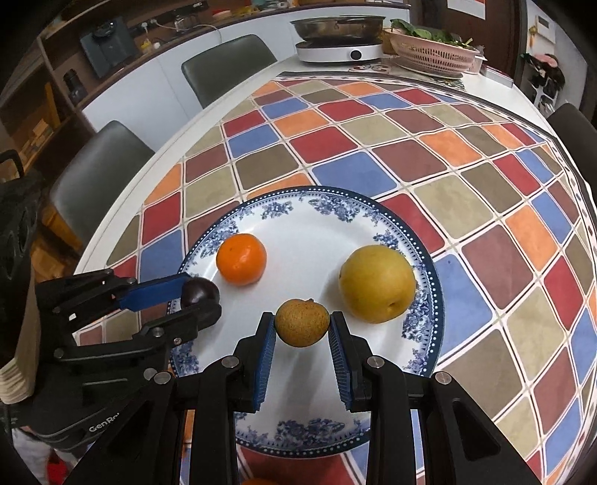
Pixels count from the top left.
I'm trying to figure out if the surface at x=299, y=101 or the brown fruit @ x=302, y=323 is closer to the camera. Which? the brown fruit @ x=302, y=323
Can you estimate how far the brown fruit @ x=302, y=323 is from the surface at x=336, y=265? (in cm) 7.8 cm
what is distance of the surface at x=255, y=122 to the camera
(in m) 0.326 m
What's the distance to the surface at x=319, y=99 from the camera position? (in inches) 13.2 in
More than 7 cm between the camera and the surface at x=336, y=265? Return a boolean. true
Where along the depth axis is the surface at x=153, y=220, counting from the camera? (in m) 0.260 m
